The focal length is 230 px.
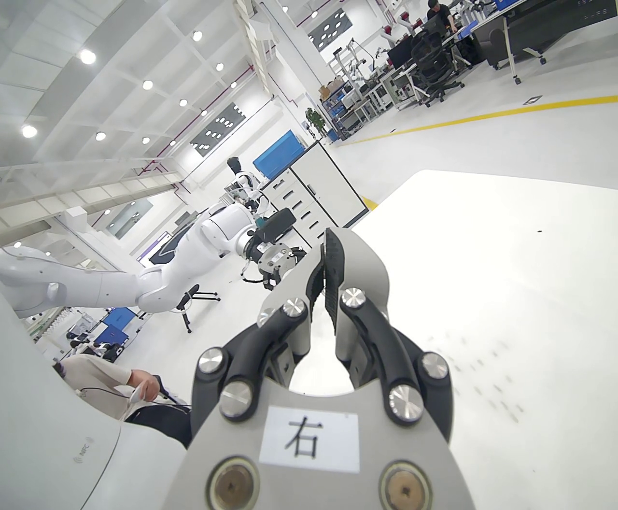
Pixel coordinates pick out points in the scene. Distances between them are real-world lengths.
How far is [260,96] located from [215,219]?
270.33 inches

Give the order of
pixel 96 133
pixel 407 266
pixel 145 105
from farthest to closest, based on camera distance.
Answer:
pixel 145 105
pixel 96 133
pixel 407 266

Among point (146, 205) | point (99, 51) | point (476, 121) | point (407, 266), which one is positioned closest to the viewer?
point (407, 266)

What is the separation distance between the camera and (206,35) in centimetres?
397.7

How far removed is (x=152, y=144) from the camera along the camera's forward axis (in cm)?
549.4

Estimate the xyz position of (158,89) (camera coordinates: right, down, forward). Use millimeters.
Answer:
(-2904, -2963, 4191)

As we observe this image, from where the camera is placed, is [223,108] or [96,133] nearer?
[96,133]

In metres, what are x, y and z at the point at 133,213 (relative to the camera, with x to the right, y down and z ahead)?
(-4.461, -0.760, 5.637)

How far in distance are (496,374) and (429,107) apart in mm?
4770

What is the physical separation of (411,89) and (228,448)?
6.185 metres

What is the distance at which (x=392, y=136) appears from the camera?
4175 millimetres

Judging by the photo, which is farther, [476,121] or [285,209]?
[476,121]

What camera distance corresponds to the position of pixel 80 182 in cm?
433.3

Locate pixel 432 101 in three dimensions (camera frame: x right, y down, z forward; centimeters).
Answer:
(229.4, -264.6, 414.1)

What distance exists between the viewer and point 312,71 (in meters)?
5.014

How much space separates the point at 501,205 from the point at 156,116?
6.471 m

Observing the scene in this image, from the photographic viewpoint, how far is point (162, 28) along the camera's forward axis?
3.169m

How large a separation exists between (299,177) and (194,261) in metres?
2.321

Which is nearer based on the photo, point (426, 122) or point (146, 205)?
point (426, 122)

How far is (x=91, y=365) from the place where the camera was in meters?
1.002

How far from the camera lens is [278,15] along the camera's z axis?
4.534 m

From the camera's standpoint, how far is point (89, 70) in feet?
8.881

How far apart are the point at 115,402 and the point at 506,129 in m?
3.145
